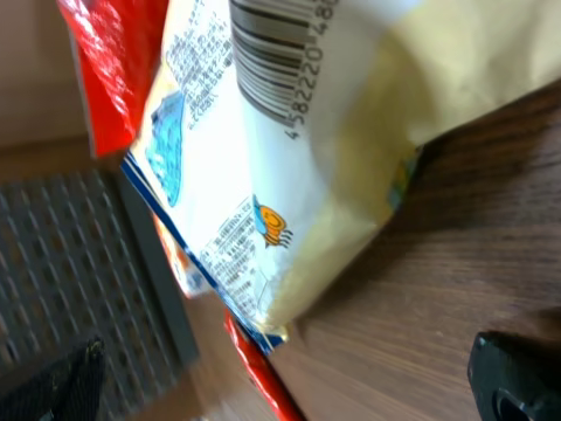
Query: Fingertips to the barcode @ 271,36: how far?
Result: 2.9 in
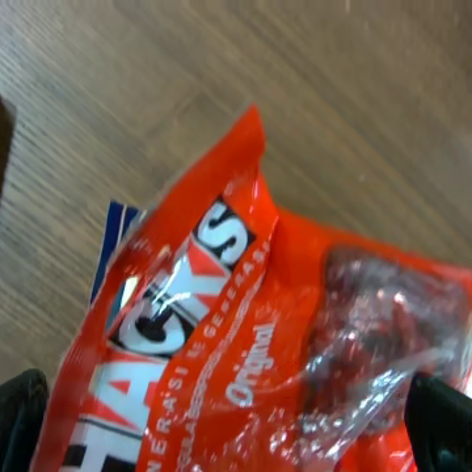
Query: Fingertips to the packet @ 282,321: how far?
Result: 1.2 in
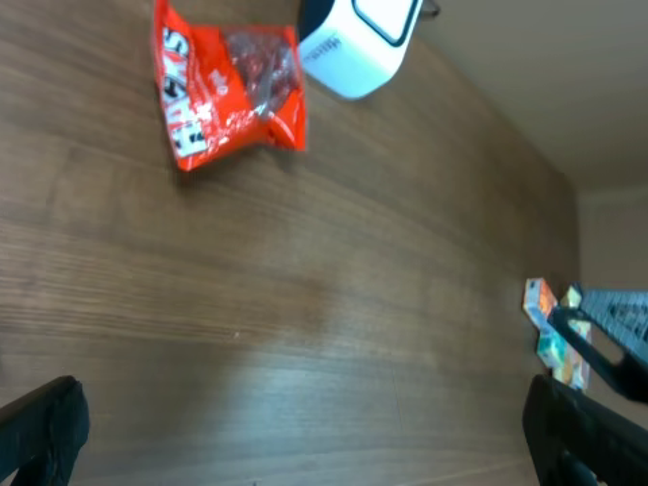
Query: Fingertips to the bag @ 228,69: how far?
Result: 9.0 in
